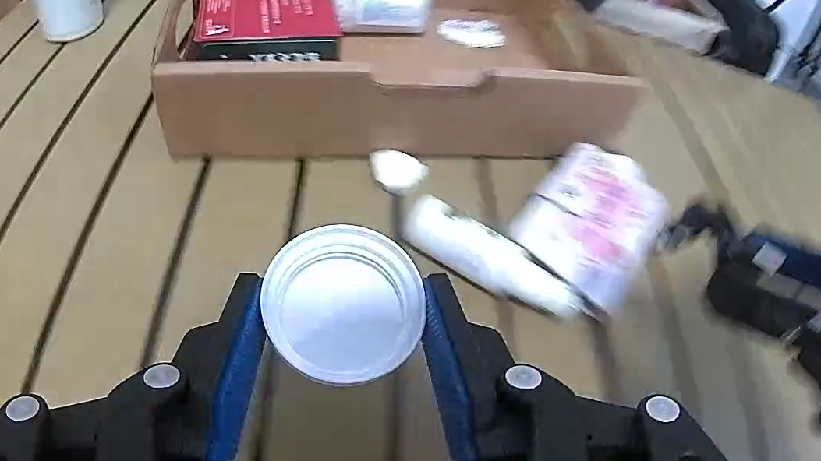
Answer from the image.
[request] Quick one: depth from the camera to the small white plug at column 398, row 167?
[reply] 11.3 inches
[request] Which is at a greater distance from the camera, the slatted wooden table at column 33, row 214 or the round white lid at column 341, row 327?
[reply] The slatted wooden table
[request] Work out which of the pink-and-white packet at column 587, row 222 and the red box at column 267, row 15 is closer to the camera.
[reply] The pink-and-white packet
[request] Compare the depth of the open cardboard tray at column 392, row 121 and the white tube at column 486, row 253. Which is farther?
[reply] The open cardboard tray
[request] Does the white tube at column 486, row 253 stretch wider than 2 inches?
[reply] No
